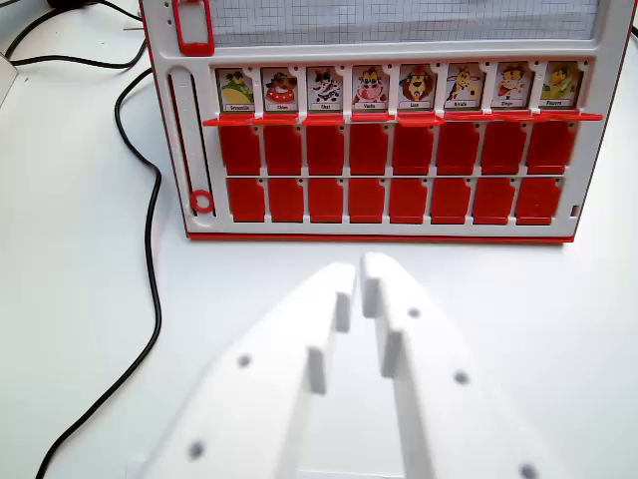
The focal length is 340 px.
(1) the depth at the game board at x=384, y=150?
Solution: 9.8 in
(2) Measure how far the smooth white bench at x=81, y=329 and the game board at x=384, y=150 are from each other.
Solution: 10.1 in
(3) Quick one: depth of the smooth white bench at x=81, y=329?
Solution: 10.0 in
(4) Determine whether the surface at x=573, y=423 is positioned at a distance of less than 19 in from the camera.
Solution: Yes
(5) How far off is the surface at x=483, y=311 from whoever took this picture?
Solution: 9.8 in
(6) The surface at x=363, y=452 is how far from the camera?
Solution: 8.1 in
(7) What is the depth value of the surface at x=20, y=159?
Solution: 13.2 in
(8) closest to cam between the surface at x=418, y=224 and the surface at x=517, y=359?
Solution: The surface at x=517, y=359
